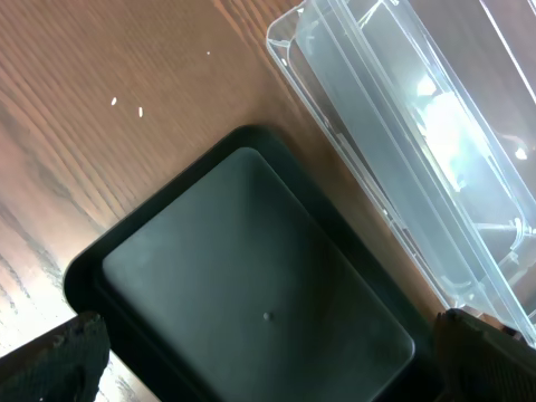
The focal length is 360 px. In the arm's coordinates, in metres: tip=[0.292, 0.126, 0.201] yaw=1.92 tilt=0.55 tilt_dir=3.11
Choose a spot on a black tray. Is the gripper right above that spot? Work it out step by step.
Black tray: pixel (240, 290)
Going straight down, the gripper lands at: (210, 255)
Gap right in the image ≈ 0.025 m
Gap up in the image ≈ -0.029 m
Image right, in the arm's axes = (cos(yaw), sin(yaw)) = (cos(1.92), sin(1.92)) = (-0.342, 0.940)
Image up, in the arm's axes = (-sin(yaw), cos(yaw)) = (-0.940, -0.342)
Move = gap right × image right + gap up × image up = 0.025 × (-0.342, 0.940) + (-0.029) × (-0.940, -0.342) = (0.019, 0.033) m
New position = tip + move = (0.292, 0.126) + (0.019, 0.033) = (0.311, 0.159) m
Distance to move = √(0.019² + 0.033²) = 0.038 m
Lined up (within 0.02 m)? 0.038 ≥ 0.02, so no
